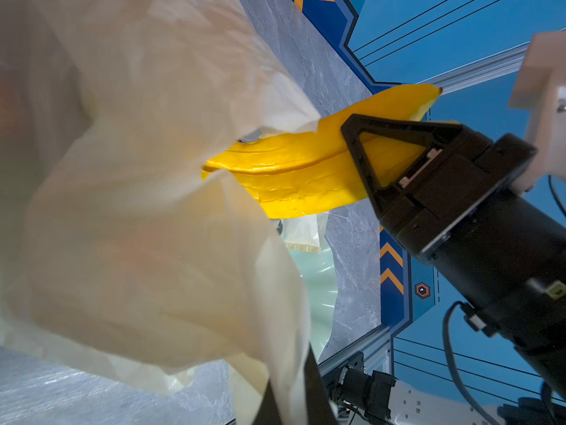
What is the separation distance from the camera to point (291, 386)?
70 millimetres

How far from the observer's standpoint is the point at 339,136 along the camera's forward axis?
17.8 cm

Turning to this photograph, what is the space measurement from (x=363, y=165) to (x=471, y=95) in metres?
0.793

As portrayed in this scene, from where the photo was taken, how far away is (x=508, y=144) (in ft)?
0.320

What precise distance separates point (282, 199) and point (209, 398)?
0.295 meters

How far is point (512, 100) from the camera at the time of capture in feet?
0.447

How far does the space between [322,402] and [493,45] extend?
0.895 metres

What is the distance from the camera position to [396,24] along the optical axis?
0.561 meters

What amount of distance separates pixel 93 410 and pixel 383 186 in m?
0.326

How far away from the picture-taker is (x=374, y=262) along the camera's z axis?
0.731 m

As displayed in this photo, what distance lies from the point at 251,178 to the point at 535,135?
17.2 cm

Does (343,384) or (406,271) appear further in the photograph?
(406,271)

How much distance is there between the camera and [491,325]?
0.115 metres

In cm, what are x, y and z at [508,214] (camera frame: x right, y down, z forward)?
(11.1, 0.1, 11.1)

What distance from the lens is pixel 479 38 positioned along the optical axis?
579 mm

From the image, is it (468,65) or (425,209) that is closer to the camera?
(425,209)

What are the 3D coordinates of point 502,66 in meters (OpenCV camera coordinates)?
(0.606, -0.375, 0.618)

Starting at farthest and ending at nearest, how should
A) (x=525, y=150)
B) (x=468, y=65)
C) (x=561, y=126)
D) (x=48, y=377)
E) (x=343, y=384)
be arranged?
(x=468, y=65), (x=343, y=384), (x=48, y=377), (x=561, y=126), (x=525, y=150)

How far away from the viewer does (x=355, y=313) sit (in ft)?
2.050

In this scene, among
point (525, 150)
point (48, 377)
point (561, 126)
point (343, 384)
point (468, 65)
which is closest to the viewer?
point (525, 150)

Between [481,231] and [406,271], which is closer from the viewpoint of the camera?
[481,231]

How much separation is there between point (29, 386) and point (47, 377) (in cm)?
1.0

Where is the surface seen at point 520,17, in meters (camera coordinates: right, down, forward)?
(0.550, -0.421, 0.516)
